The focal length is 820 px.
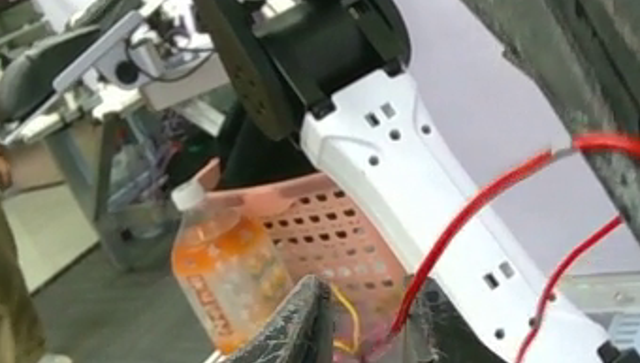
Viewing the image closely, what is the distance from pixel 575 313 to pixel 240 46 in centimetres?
22.4

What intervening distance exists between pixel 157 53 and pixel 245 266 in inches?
8.77

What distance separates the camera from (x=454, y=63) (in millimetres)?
703

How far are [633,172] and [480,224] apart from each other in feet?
1.111

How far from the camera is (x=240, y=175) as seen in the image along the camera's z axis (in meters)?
0.928

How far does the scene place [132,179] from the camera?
3809mm

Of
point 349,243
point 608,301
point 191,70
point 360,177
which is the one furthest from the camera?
point 349,243

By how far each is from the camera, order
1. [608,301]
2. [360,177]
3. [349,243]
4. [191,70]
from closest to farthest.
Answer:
1. [360,177]
2. [608,301]
3. [191,70]
4. [349,243]

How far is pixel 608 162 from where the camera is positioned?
3.28 inches

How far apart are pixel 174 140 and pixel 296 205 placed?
2793 mm

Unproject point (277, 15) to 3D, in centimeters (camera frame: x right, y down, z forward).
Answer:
(-2.2, -8.9, 44.2)

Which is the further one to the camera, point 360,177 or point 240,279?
point 240,279

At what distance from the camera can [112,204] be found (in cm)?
389.7

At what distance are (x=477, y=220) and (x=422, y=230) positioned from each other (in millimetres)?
29

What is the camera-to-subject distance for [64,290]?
4135mm

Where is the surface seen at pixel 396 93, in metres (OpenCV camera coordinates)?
(0.042, -0.048, 0.438)

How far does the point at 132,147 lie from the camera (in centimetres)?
374.5

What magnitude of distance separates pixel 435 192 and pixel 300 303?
0.994 feet

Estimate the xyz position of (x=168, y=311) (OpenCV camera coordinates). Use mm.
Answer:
(-592, 514, 3291)

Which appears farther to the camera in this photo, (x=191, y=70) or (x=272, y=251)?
(x=272, y=251)

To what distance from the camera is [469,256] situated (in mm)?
406

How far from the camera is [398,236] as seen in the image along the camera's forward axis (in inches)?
16.91
